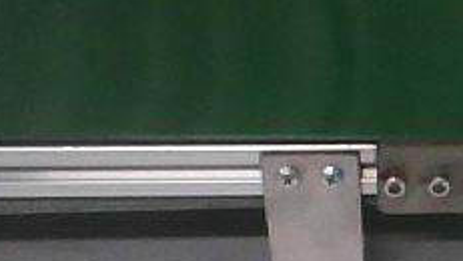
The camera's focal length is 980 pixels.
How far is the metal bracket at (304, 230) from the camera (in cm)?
34.1
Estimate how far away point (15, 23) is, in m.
0.412
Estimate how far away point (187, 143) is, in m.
0.333
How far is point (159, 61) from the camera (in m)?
0.381
